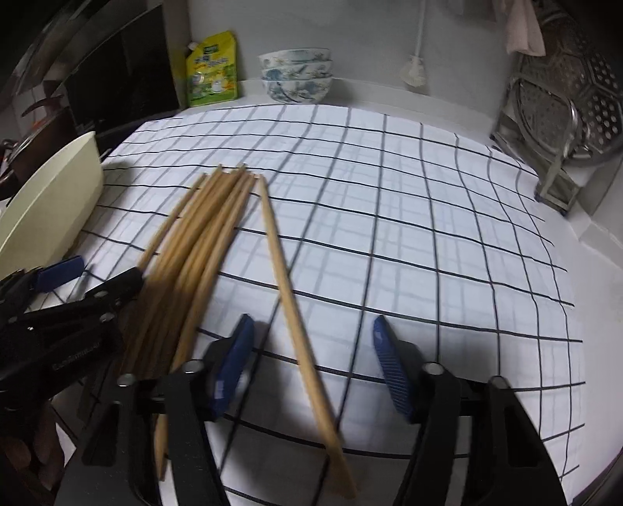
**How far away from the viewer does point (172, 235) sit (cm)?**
16.0

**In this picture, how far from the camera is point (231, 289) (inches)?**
5.4

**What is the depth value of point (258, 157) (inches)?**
9.0

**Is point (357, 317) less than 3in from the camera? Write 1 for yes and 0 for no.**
0

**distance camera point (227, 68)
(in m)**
0.348

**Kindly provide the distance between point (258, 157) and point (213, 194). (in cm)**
7.3

